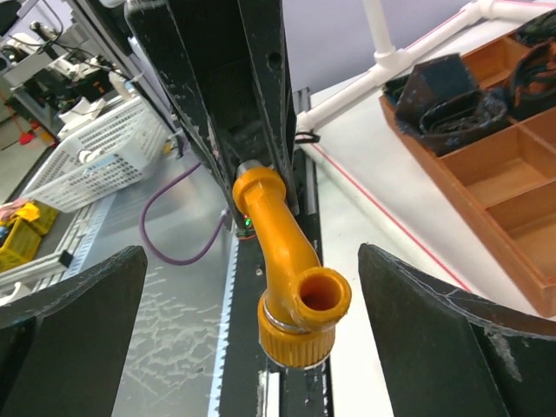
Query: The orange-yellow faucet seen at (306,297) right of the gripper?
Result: Yes.
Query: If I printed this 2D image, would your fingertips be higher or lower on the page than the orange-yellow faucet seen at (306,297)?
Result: The fingertips are higher in the 2D image.
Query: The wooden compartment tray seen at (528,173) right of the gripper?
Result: Yes.
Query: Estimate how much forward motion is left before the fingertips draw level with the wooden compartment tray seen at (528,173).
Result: I'd say 195 millimetres.
